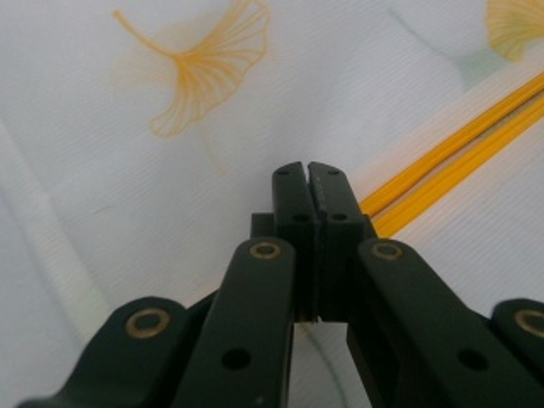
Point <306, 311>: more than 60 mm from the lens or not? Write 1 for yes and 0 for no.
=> 1
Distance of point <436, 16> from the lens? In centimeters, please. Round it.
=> Estimated at 13 cm.
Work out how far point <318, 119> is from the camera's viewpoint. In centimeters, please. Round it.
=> I'd say 12 cm.
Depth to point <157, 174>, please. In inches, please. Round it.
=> I'd say 5 in.
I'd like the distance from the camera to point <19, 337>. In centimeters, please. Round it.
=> Roughly 11 cm.
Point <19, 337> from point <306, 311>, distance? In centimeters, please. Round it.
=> About 8 cm, straight-line.
